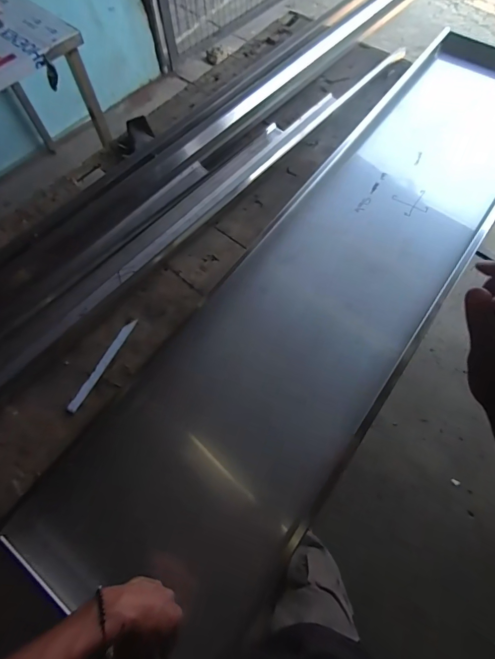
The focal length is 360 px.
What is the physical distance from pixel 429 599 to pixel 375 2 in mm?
2020

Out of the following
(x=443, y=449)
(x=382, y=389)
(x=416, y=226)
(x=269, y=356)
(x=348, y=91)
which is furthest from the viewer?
(x=443, y=449)

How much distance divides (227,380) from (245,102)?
79.2 cm

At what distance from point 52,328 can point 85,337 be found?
65mm

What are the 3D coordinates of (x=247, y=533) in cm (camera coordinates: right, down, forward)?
(0.0, 36.9, 65.8)

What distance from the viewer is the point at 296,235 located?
2.741 ft

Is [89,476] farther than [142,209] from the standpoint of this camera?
No

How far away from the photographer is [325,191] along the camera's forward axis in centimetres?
89.7

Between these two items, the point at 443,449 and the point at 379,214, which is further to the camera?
the point at 443,449

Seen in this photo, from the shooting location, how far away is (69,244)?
2.663ft

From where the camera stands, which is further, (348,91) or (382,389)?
(348,91)

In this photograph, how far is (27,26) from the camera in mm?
1119

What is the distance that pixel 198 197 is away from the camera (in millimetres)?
875

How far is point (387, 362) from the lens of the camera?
0.674 meters

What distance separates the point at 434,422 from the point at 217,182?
1219mm

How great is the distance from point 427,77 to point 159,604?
1.538 m

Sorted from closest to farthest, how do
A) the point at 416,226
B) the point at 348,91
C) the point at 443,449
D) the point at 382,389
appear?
the point at 382,389, the point at 416,226, the point at 348,91, the point at 443,449

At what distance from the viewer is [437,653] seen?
1.209m

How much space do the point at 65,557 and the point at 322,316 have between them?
0.652 metres

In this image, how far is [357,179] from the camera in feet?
2.973

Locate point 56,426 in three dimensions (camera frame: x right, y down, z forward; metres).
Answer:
(-0.361, 0.182, 0.690)

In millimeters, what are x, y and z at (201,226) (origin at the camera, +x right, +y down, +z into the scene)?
(-110, -247, 857)

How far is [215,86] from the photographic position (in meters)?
1.051
